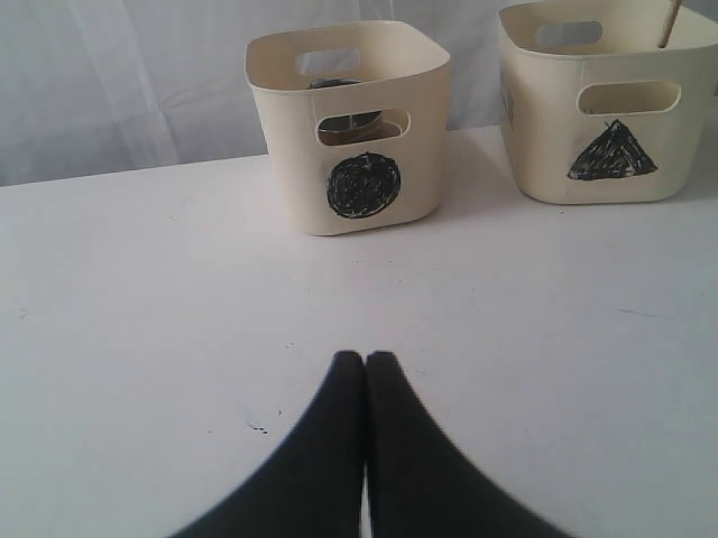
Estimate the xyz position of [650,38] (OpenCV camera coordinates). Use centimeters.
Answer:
(31.1, -21.9, 59.3)

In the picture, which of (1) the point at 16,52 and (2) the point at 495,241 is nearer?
(2) the point at 495,241

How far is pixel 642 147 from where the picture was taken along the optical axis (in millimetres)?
472

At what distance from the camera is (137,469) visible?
0.320m

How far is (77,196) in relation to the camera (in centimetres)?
65.9

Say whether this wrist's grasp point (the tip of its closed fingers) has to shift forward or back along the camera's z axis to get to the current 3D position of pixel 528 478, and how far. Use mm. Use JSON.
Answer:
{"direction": "forward", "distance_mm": 172}

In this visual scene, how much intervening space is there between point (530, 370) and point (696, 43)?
351 millimetres

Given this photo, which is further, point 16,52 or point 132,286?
point 16,52

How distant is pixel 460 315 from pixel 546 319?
61 mm

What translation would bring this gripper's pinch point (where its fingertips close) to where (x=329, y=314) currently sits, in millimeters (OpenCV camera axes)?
(-23, 23, 307)

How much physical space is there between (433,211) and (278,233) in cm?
15.5

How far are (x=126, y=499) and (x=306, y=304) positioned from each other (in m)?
0.185

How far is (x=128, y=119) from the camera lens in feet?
2.463

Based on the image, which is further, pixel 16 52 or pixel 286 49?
pixel 16 52

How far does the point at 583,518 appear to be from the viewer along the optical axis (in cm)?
27.1

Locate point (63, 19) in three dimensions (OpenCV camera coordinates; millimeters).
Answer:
(-361, -276, 685)

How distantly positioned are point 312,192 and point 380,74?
0.814ft

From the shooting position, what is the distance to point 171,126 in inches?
29.88

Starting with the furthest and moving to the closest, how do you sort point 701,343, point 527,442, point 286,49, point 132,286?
1. point 286,49
2. point 132,286
3. point 701,343
4. point 527,442

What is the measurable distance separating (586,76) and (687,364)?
232mm

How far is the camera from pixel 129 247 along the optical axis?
1.794 ft

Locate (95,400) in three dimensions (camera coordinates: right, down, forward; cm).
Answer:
(-17.4, 10.4, 37.1)

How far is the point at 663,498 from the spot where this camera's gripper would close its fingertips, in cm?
23.7

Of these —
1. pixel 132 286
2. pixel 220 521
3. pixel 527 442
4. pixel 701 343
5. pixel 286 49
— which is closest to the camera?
pixel 220 521

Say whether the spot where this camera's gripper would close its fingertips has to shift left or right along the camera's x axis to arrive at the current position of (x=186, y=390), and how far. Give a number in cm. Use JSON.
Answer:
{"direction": "left", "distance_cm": 11.5}

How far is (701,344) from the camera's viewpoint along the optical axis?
1.196 ft

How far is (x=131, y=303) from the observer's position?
0.465m
